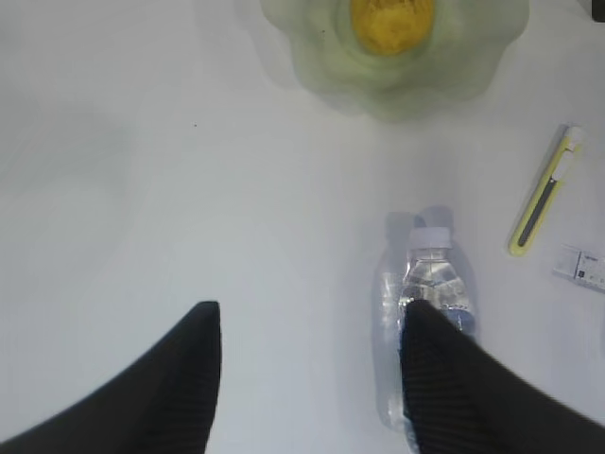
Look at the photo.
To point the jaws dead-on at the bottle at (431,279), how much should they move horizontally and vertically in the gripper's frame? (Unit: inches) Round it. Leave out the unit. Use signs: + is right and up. [4, -4]
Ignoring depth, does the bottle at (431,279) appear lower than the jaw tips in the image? no
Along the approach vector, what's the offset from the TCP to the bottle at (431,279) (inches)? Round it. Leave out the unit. 9
